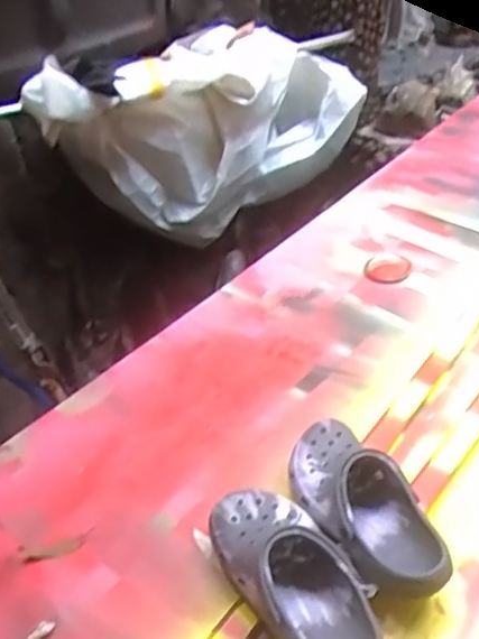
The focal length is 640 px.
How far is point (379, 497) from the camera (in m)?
0.771
